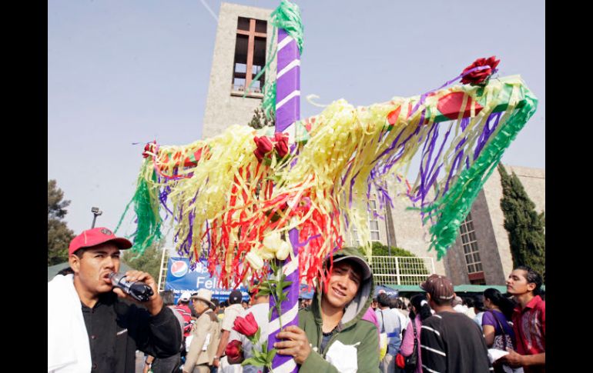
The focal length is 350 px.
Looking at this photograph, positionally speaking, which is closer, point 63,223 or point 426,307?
point 426,307

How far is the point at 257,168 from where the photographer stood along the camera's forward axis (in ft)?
6.52

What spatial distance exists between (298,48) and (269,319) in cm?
151

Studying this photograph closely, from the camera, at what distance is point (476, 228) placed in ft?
76.2

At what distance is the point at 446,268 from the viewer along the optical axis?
2442 centimetres

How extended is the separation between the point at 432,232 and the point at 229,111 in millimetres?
16180

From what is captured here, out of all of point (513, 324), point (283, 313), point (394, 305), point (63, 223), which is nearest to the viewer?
point (283, 313)

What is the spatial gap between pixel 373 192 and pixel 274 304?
2.84ft

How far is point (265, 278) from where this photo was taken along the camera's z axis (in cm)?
173

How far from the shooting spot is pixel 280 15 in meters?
2.04

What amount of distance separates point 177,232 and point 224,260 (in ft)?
1.85

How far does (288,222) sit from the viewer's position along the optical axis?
5.61ft

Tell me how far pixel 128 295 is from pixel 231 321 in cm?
259

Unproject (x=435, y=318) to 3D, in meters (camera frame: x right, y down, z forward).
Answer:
(1.10, 1.04, 2.73)

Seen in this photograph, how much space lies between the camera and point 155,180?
2.54 m

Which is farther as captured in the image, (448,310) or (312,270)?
(448,310)

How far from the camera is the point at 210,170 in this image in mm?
2002

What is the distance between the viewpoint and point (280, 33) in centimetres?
206

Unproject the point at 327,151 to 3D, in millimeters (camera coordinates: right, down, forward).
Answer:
(158, -179, 1748)

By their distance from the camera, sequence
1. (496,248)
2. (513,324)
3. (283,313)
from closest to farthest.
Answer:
(283,313), (513,324), (496,248)

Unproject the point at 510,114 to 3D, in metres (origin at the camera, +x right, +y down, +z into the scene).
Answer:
(0.98, -0.33, 1.58)

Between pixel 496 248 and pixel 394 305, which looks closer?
pixel 394 305

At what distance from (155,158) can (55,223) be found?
40574mm
